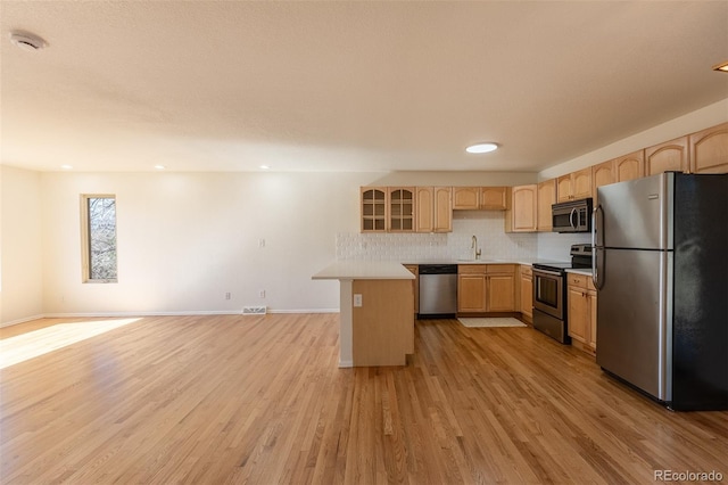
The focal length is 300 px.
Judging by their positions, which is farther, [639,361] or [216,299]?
[216,299]

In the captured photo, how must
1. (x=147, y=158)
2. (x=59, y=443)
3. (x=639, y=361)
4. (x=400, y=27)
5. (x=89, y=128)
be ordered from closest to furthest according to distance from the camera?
(x=400, y=27) → (x=59, y=443) → (x=639, y=361) → (x=89, y=128) → (x=147, y=158)

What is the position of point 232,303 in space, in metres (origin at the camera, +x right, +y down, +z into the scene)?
(-2.27, 1.05, 5.25)

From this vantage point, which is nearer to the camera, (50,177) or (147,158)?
(147,158)

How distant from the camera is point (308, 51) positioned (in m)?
1.83

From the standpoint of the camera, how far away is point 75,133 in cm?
328

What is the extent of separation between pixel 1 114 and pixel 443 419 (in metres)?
4.56

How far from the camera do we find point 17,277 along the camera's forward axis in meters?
4.77

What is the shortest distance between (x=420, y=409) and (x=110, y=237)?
5837 millimetres

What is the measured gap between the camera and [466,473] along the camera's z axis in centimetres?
163

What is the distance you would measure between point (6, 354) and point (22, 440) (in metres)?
2.38

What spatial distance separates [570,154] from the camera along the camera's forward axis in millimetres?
4160

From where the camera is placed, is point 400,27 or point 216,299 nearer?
point 400,27

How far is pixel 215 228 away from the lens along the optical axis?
5254mm

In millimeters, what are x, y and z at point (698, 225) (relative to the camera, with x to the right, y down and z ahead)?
(2411, -119, 2191)

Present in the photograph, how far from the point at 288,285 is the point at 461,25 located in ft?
14.8

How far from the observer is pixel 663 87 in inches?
90.5

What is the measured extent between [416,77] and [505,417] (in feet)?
8.09

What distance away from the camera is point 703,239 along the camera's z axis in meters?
2.19

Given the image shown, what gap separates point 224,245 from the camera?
5.26 metres

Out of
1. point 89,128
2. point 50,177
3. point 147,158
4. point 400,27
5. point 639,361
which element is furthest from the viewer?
point 50,177

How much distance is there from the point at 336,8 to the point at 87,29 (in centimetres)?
135

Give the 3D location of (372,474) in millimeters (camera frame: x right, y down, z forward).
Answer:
(46, 1239, 1630)
